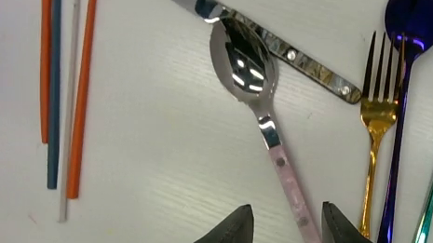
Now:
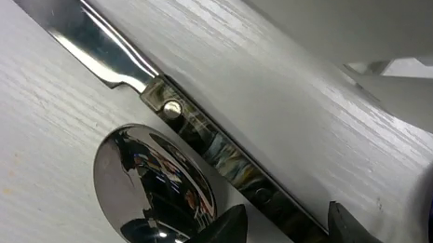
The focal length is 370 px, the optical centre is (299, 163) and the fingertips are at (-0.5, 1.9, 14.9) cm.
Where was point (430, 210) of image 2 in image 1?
[389, 32]
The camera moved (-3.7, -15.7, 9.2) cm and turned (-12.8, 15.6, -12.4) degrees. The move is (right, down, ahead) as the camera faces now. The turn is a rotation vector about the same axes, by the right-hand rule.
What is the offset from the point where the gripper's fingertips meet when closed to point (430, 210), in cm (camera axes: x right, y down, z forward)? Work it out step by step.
In image 1: (389, 32)
Lens distortion: small
Without the rotation = (389, 32) rotated by (12.8, -15.6, 12.4) degrees = (328, -49)
Shift in y = -49 - 210 = -259 px
Pixels from centre = -49 - 163 = -212 px
Depth = (focal length * move down - pixels from centre * move ahead) / shift = (370 * (-15.7) - (-212) * 9.2) / (-259) = (-5809 - (-1950.4)) / (-259) = -3858.6 / (-259) = 14.9 cm
Right of the camera = (x - centre x) * depth / focal length = (430 - 299) * 14.9 / 370 = 5.3 cm
Down from the camera = (y - centre y) * depth / focal length = (210 - 163) * 14.9 / 370 = 1.9 cm
From the fingertips = (right, down, depth) - fingertips = (5.3, 1.9, 14.9) - (-0.5, 1.9, 14.9) = (5.8, 0.0, 0.0) cm
Between the fingers? no
